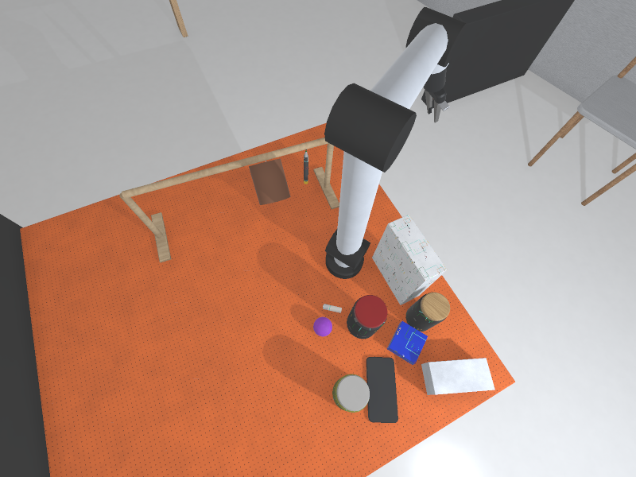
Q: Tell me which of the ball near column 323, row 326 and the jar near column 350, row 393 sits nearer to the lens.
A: the jar
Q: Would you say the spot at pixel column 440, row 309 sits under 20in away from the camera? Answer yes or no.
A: no
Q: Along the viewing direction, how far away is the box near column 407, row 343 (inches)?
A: 33in
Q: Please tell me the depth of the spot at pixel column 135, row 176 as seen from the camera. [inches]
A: 77in
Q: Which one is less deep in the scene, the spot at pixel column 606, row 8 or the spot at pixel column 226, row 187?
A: the spot at pixel column 226, row 187
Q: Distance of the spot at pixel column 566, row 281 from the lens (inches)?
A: 69in
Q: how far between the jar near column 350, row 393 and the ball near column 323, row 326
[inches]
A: 7in
